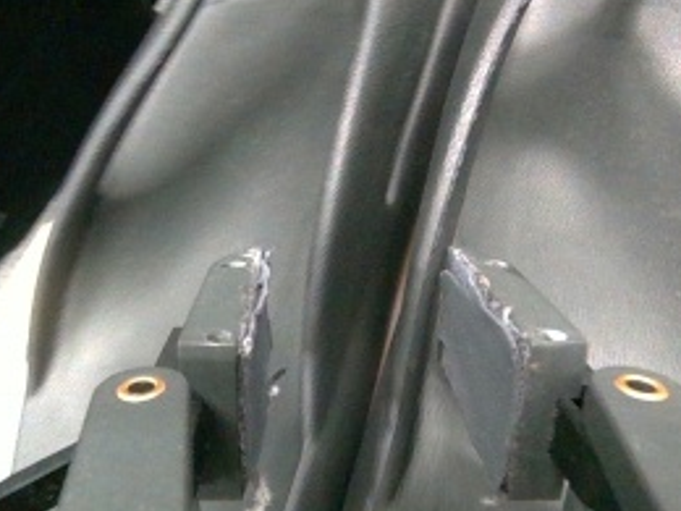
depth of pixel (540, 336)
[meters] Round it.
0.07 meters.

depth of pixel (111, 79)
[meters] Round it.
1.29 meters.

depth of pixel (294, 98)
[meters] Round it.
0.19 meters.

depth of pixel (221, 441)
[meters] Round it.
0.08 meters.

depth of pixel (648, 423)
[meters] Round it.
0.06 meters.

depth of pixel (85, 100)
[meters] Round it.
1.25 meters.

